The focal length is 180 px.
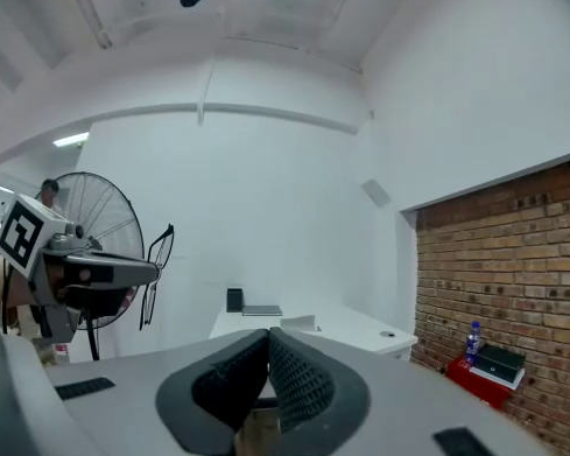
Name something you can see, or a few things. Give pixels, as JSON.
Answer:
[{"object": "case", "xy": [300, 322]}]

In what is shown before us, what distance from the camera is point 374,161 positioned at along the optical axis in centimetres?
128.3

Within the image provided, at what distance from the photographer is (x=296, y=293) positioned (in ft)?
3.70

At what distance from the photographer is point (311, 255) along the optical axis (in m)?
1.19

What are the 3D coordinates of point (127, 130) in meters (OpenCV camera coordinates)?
(-1.219, -0.808, 0.987)

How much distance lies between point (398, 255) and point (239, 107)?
63.80 inches

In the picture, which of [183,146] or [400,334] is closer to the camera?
[400,334]

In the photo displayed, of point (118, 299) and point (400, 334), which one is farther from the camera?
point (400, 334)

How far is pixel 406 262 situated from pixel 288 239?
2.988 ft

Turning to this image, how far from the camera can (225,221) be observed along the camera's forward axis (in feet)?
3.56

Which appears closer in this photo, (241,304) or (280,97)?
(241,304)

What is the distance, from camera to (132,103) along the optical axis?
0.96 m

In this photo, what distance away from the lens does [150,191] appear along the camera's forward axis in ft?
3.23

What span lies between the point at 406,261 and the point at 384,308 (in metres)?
0.39

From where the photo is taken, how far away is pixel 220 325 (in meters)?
0.70

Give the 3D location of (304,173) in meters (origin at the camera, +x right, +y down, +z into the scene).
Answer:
(0.148, -0.401, 1.270)

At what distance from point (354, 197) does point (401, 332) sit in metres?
0.99

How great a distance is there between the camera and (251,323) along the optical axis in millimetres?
764
